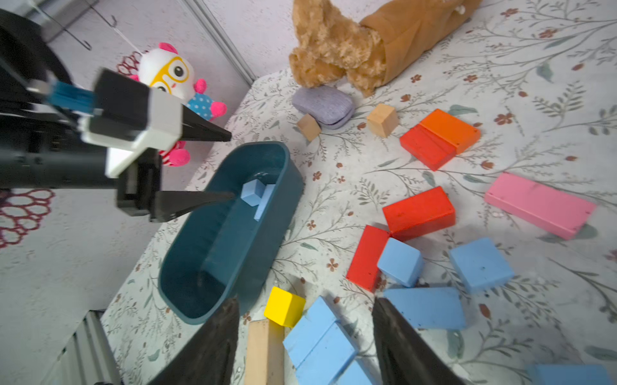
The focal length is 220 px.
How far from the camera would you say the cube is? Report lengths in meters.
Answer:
Maybe 0.358 m.
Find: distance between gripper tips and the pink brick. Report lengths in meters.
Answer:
Distance is 0.214 m.
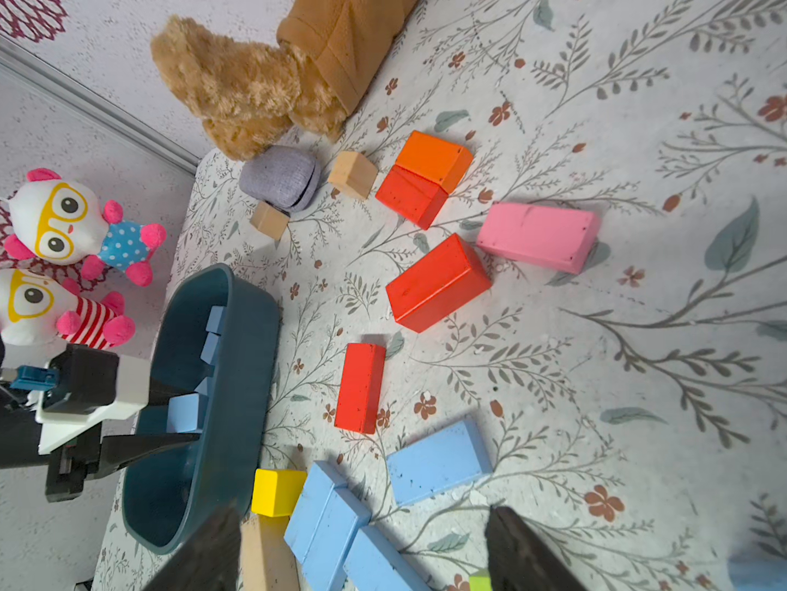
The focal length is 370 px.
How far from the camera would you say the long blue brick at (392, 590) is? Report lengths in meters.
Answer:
Maybe 0.212 m.
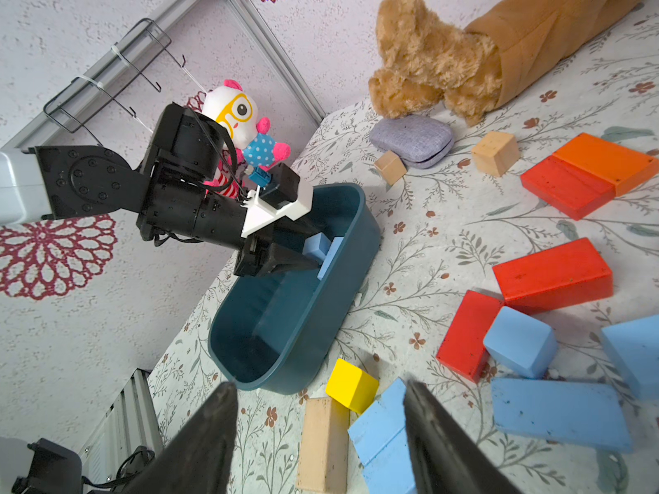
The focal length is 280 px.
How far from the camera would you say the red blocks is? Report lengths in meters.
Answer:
Maybe 0.188 m.
